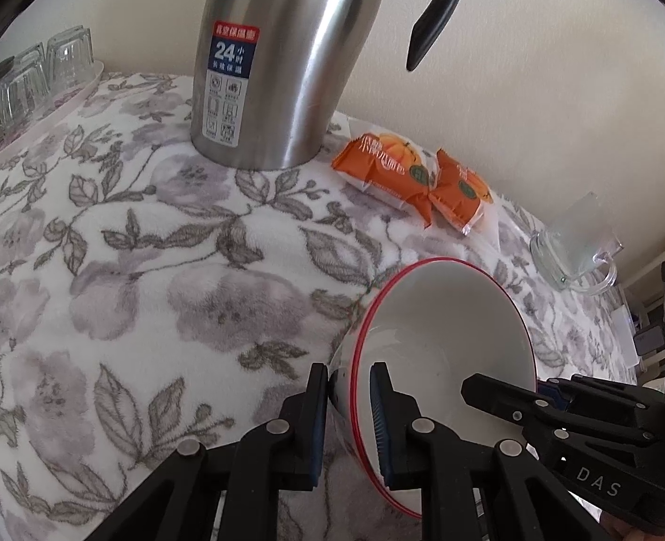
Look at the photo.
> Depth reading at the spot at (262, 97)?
17.0 cm.
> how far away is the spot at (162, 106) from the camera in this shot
23.7 cm.
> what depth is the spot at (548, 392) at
11.7 cm.
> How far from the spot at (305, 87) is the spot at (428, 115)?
22.0 cm.
